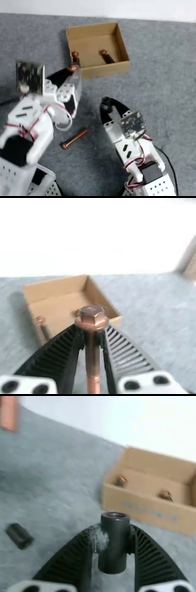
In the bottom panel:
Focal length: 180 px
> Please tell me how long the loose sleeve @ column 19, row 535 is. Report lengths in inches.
1.5
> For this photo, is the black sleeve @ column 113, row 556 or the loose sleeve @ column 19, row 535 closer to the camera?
black sleeve
